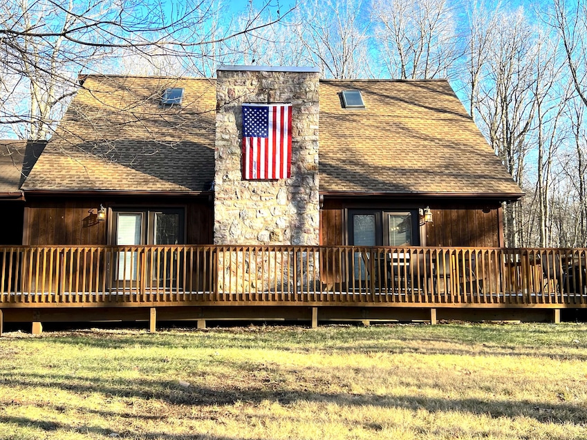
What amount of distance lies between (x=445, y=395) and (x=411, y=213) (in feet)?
24.8

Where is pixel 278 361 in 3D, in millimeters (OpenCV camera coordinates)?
(-196, 1868, 7440)

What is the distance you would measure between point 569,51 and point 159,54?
2640 cm

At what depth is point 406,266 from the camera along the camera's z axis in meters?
11.1

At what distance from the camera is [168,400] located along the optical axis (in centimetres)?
554

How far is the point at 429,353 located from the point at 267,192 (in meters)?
5.11

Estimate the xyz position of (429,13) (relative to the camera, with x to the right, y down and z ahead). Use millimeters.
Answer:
(6860, -10438, 28009)

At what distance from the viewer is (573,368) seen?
22.2 ft

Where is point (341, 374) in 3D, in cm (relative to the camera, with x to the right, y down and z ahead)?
(55, 180, 657)

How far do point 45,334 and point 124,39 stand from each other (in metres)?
7.90

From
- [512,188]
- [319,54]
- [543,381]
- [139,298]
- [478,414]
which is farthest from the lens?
[319,54]

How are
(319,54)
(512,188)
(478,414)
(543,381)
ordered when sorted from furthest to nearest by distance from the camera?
(319,54) > (512,188) > (543,381) > (478,414)

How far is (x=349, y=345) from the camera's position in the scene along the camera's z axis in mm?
8683

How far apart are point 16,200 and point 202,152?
431cm

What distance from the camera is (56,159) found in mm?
12740

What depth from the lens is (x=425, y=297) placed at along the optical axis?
35.8 feet

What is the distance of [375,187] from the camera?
1245 cm

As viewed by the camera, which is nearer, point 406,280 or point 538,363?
point 538,363

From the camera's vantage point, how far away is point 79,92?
173 inches

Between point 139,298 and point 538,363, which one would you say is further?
point 139,298

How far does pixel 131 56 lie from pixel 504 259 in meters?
9.03

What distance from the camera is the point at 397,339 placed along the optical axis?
910 cm

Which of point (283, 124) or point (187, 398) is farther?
point (283, 124)
